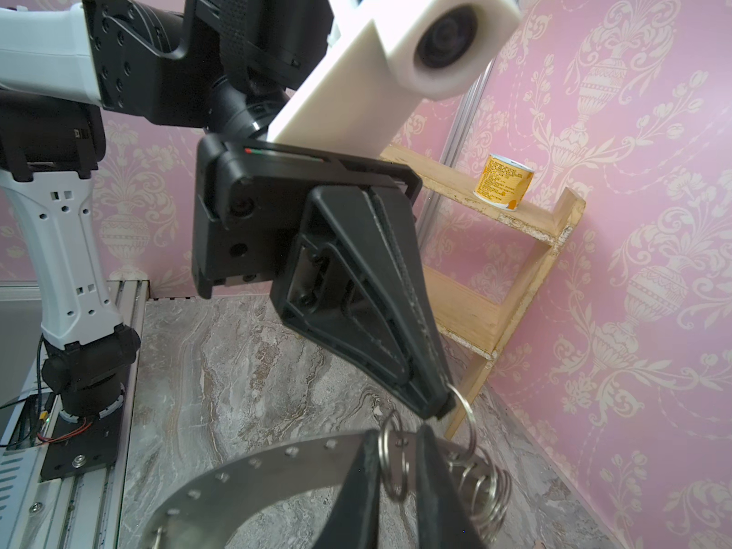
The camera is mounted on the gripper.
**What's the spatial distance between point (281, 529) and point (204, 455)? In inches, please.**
About 6.1 inches.

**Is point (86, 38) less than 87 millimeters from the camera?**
no

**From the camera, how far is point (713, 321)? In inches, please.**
Maybe 16.9 inches.

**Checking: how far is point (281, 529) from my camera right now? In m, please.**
Approximately 0.439 meters.

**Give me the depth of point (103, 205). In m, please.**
Around 0.665 meters.

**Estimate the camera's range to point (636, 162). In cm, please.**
Around 51.5 centimeters.

